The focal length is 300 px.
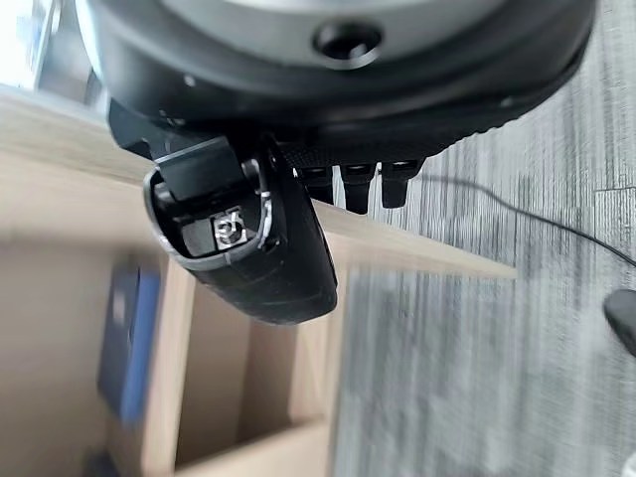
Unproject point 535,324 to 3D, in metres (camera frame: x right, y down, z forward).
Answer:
(0.422, 0.148, 0.581)

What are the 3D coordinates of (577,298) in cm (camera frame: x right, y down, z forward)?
(47.3, 9.2, 54.3)

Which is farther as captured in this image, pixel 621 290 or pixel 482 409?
pixel 482 409

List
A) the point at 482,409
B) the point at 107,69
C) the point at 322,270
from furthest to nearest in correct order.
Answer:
1. the point at 482,409
2. the point at 322,270
3. the point at 107,69

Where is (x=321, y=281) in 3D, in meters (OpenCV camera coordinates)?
(0.001, 0.009, 0.081)

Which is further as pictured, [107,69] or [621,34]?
[621,34]

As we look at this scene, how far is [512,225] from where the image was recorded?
628mm

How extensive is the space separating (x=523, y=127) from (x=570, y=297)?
0.36 meters

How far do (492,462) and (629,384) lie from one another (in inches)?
11.38

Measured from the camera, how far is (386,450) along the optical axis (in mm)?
756

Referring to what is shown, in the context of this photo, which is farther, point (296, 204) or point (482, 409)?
point (482, 409)

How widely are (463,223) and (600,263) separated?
249 mm

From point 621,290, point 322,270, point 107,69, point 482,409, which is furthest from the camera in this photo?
point 482,409

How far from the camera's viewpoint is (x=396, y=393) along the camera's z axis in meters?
0.76

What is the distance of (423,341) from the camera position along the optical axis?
0.72 meters

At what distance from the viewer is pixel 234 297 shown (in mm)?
70

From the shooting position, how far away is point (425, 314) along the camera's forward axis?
0.73m

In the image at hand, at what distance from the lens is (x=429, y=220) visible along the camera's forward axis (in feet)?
2.48

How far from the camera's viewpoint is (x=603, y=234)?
53.0 centimetres

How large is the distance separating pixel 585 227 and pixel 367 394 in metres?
0.62

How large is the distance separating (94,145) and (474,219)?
0.72m

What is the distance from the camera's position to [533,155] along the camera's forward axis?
0.62 metres

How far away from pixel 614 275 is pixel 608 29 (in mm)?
459
